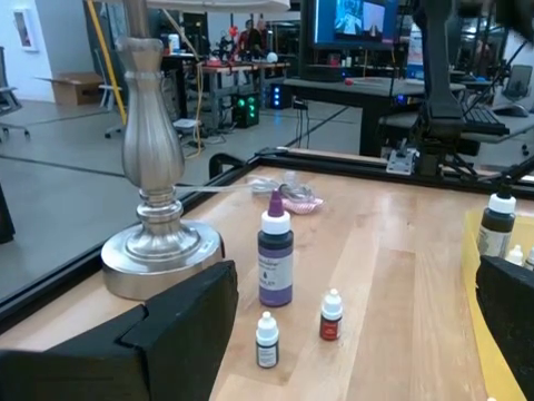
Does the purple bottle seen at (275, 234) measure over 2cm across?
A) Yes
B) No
A
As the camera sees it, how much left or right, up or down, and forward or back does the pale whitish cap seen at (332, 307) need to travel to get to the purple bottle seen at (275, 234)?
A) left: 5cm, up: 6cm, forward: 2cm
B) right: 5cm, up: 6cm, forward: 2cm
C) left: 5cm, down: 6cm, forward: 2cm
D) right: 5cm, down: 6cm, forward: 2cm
A
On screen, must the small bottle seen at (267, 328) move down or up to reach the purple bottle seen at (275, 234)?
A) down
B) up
B
